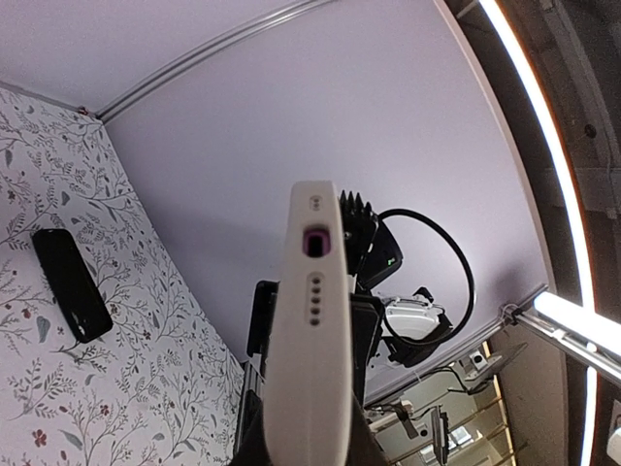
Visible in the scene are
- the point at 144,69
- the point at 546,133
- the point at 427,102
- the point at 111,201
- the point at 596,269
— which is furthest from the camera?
the point at 596,269

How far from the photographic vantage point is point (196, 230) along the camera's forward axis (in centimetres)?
75.7

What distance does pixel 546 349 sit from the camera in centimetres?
284.3

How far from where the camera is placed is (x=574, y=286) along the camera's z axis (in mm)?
2367

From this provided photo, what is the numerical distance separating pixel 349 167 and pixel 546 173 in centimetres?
241.7

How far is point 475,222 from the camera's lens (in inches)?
32.62

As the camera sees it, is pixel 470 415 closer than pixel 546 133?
No

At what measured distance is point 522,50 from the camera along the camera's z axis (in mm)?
1524

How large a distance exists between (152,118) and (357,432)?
32.17 inches

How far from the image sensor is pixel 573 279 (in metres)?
2.354

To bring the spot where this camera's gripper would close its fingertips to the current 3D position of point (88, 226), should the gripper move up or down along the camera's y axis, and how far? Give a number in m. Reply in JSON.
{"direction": "up", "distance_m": 0.055}

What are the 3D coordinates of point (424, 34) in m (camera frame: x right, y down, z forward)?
(0.314, -0.520, 0.746)

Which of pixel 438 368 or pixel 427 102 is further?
pixel 438 368

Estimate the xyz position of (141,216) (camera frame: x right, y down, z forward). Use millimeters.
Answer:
(-363, -28, 661)

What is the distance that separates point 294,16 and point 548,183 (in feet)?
8.488

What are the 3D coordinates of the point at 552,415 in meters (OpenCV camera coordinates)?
(3.124, 2.373, 2.953)

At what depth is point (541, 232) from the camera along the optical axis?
96.82 inches

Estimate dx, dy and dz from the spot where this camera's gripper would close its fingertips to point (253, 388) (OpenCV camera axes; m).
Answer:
(-0.133, 0.343, 0.653)

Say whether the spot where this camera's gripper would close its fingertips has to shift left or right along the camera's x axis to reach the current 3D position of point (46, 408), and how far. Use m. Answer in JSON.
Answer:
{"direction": "left", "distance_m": 0.248}

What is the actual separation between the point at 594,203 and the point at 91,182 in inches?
115.11

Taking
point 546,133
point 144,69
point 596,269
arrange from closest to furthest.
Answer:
point 144,69 < point 546,133 < point 596,269

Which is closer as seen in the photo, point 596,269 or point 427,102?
point 427,102

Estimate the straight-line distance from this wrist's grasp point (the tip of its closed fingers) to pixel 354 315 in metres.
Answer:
0.137

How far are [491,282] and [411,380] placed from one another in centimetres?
36.5

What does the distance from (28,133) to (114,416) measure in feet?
1.366

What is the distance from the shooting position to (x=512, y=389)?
390.2 centimetres

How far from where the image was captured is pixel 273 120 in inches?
29.26
